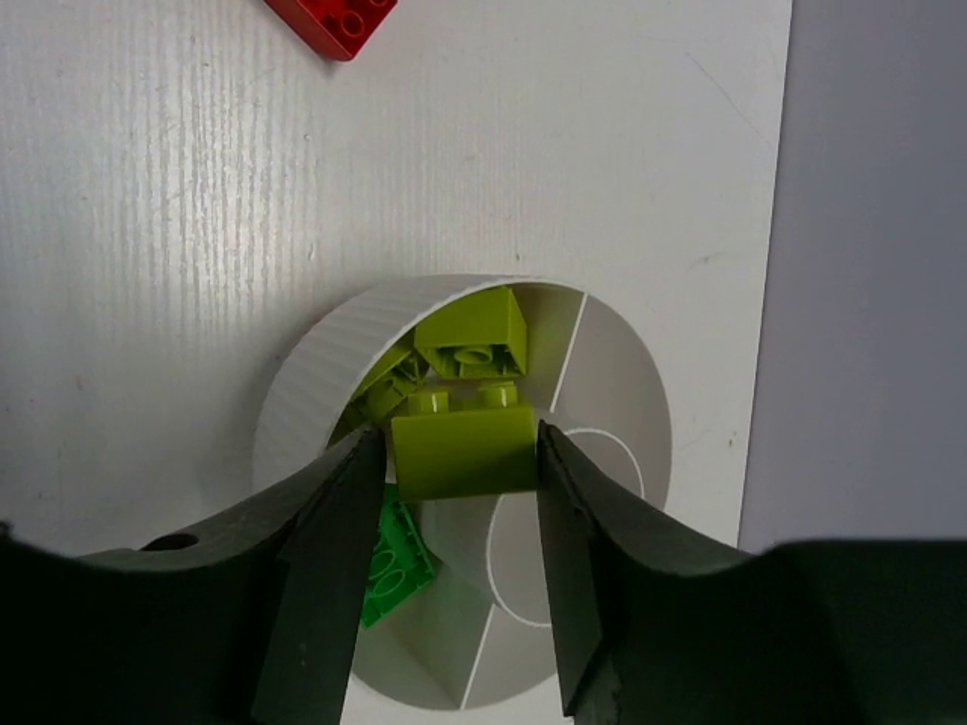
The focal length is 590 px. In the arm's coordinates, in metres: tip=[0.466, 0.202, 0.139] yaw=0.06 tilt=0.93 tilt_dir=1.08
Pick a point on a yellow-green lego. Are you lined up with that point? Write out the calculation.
Yellow-green lego: at (464, 450)
Going straight down, the gripper lands at: (459, 437)
Error right in the image ~ -0.009 m
Error up in the image ~ 0.003 m
Image right, in the arm's axes = (cos(yaw), sin(yaw)) = (cos(0.06), sin(0.06)) = (0.998, 0.060)
Image up, in the arm's axes = (-sin(yaw), cos(yaw)) = (-0.060, 0.998)
Move = error right * image right + error up * image up = -0.009 * (0.998, 0.060) + 0.003 * (-0.060, 0.998) = (-0.009, 0.002) m
Goal = tip + move = (0.466, 0.202) + (-0.009, 0.002) = (0.457, 0.204) m
Distance to move = sqrt((-0.009)**2 + 0.002**2) = 0.009 m
Lined up (within 0.02 m)? 0.009 < 0.02, so yes
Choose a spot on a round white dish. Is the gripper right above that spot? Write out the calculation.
Round white dish: at (302, 396)
Going straight down, the gripper lands at: (459, 437)
Error right in the image ~ -0.021 m
Error up in the image ~ 0.004 m
Image right, in the arm's axes = (cos(yaw), sin(yaw)) = (cos(0.06), sin(0.06)) = (0.998, 0.060)
Image up, in the arm's axes = (-sin(yaw), cos(yaw)) = (-0.060, 0.998)
Move = error right * image right + error up * image up = -0.021 * (0.998, 0.060) + 0.004 * (-0.060, 0.998) = (-0.021, 0.003) m
Goal = tip + move = (0.466, 0.202) + (-0.021, 0.003) = (0.445, 0.205) m
Distance to move = sqrt((-0.021)**2 + 0.003**2) = 0.021 m
Lined up (within 0.02 m)? 0.021 >= 0.02, so no
